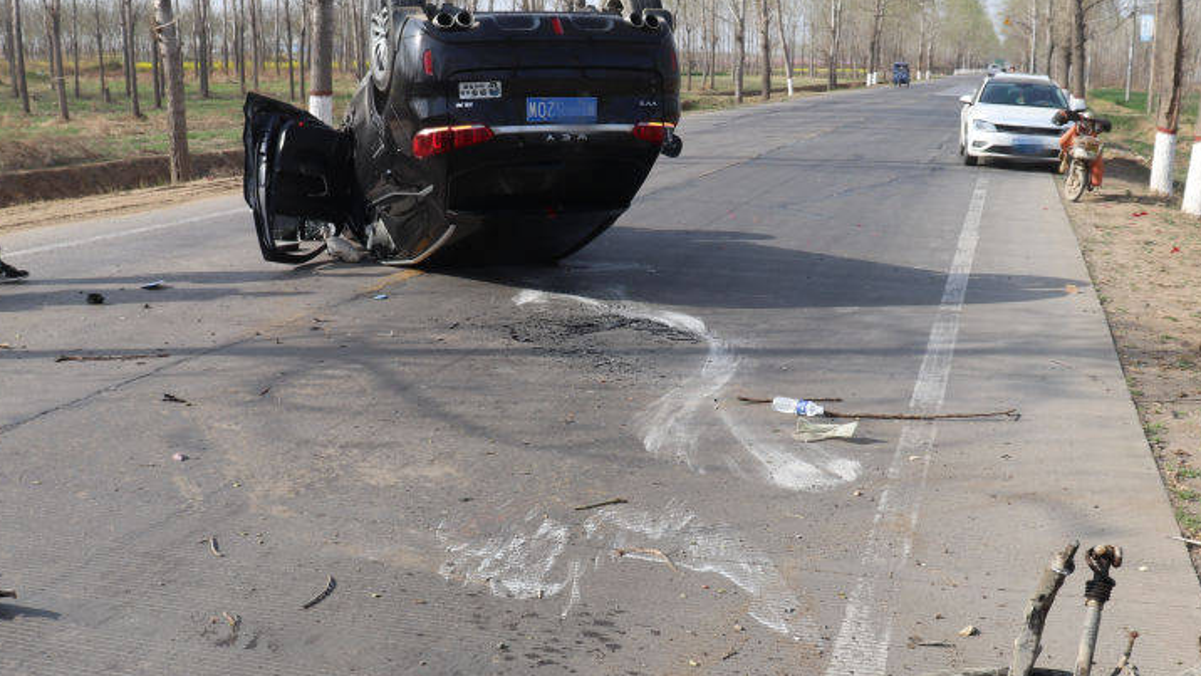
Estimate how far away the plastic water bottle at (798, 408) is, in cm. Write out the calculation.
Edges: (771, 404), (825, 411)
Real size: about 29.2 cm
Apparent size = sqrt((825 - 771)^2 + (411 - 404)^2) = 54 px
Focal length: about 1300 px
Depth = focal length * real size / apparent size = 1300 * 29.2 / 54 = 703.0 cm
